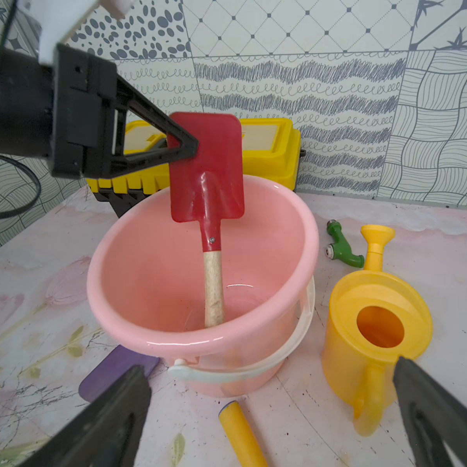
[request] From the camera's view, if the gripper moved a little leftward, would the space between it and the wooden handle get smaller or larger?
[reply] smaller
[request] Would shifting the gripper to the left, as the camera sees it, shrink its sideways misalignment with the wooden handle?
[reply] yes
